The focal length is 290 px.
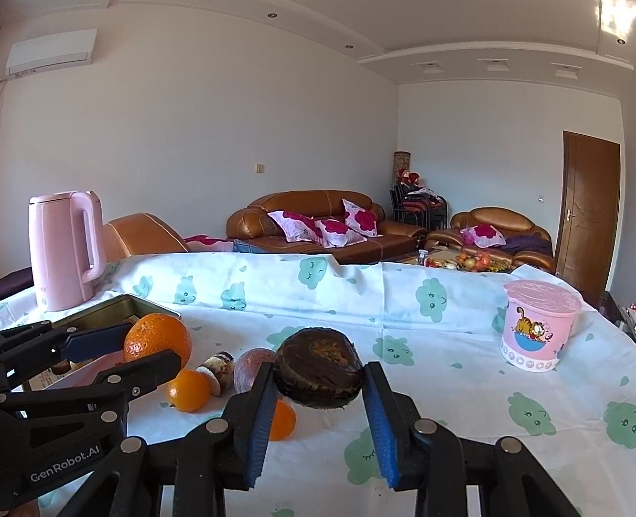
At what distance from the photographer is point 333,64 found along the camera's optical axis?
3.186 m

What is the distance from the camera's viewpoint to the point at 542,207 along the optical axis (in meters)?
3.005

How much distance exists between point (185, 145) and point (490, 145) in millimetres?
3732

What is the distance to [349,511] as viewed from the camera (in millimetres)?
126

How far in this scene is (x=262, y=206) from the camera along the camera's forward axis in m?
2.633

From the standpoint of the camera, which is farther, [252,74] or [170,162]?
[252,74]

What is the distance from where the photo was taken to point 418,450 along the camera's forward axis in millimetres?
64

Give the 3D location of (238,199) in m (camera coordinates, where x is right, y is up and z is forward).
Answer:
(-0.749, 0.564, 2.675)

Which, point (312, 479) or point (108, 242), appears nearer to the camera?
point (312, 479)

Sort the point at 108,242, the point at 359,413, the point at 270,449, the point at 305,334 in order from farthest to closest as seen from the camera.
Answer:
the point at 108,242
the point at 359,413
the point at 270,449
the point at 305,334

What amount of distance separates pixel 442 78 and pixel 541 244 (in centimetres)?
280.9

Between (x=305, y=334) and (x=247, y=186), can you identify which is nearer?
(x=305, y=334)

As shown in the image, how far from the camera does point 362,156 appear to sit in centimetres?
379.7

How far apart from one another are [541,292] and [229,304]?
427 millimetres

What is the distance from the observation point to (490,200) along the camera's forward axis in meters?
3.490

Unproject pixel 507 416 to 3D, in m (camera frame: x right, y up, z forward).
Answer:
(0.171, -0.135, 0.193)

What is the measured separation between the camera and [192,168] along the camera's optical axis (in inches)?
90.30

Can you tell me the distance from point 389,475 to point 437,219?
4074 mm

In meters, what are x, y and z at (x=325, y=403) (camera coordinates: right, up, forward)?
(0.003, -0.052, 0.098)

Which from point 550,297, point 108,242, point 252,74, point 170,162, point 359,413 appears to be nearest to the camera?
point 359,413

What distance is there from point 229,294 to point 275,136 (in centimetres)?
276.5

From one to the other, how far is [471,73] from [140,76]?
3987mm

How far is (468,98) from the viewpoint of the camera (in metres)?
3.420
